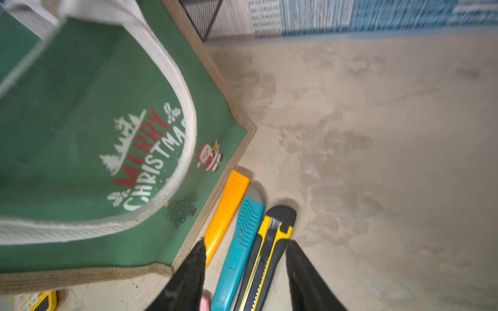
Could you work out how far sideways the hand needs to shift to line up with the yellow-and-black cutter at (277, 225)?
3.9 cm right

How far ahead of the fingertips, along the gripper's axis, is the yellow-and-black cutter?
~10.0 cm

